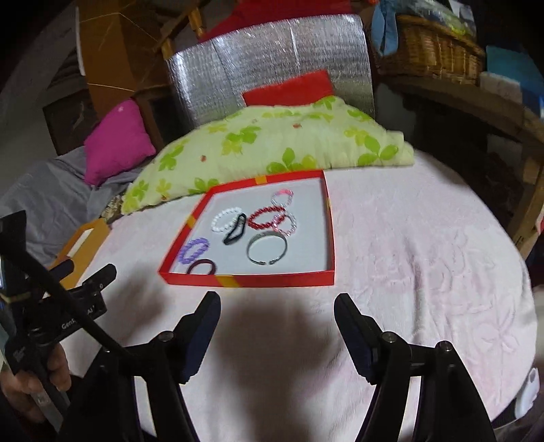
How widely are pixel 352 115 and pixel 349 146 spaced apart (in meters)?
0.209

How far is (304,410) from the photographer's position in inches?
5.94

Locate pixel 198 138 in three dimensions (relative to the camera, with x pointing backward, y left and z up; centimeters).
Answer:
(-53.6, 22.8, 29.9)

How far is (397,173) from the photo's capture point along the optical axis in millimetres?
415

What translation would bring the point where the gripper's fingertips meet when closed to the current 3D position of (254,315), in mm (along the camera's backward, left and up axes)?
(-113, 26, -56)

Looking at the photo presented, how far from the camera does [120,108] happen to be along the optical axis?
0.622 metres

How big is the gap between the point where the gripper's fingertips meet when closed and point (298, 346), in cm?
11.0

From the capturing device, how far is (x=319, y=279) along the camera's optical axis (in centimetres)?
24.2

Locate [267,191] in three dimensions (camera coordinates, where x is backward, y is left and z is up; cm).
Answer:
(-43.6, 1.7, 10.1)

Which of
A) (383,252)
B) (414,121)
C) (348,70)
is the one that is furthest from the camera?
(414,121)

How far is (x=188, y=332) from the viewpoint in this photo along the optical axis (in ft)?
0.258

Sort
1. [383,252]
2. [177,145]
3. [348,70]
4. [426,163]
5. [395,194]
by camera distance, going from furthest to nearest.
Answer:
[348,70] > [177,145] > [426,163] > [395,194] > [383,252]

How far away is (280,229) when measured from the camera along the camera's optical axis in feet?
1.098

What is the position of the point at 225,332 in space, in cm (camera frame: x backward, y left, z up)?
(-23.1, 6.1, -11.3)

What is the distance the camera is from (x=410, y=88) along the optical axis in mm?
462

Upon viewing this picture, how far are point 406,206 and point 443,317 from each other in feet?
0.728

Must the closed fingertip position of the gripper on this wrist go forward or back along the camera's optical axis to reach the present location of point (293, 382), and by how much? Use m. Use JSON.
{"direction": "forward", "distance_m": 0.045}

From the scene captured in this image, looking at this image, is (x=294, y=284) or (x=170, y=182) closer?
(x=294, y=284)

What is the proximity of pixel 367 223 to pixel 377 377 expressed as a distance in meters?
0.291

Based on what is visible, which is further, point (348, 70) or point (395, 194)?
point (348, 70)

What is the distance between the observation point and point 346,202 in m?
0.367

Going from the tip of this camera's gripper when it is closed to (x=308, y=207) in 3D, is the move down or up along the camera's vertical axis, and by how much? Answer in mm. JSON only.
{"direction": "up", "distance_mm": 93}

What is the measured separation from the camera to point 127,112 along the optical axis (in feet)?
2.094

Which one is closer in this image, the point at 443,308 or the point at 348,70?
the point at 443,308

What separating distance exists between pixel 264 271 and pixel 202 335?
0.653ft

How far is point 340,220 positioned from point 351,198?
0.070 metres

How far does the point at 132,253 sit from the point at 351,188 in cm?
50.6
